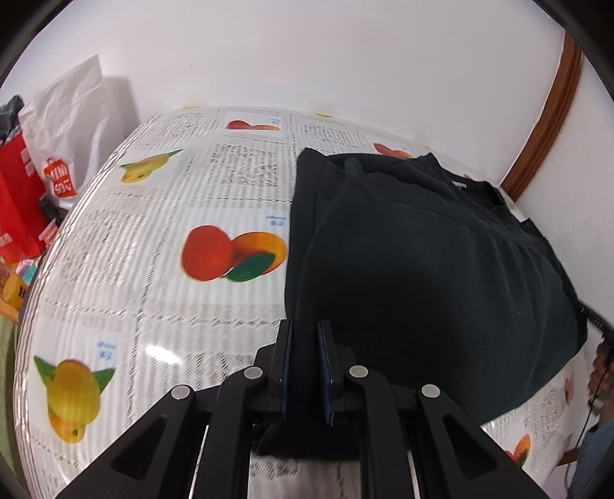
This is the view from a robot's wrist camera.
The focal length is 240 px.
Prompt: Estimate the depth separation of the cloth at pixel (422, 281) relative to point (160, 391). Answer in centimeters.
Response: 4.8

Prompt: Can you see whether point (433, 340) or point (308, 453) is farther from the camera?
Response: point (433, 340)

Prompt: I want to know how far point (375, 339) is from the camera. Answer in centimeters.
Response: 12.9

Prompt: How much farther than point (388, 276) is point (224, 81) from the camera in centimeters?
Response: 15.9

Prompt: Not the pixel distance, the real one: how far is the cloth at pixel (422, 281) from point (224, 81) in centimeters?
Response: 43.7

Prompt: distance camera point (334, 362)
Answer in centimeters.
Response: 7.7

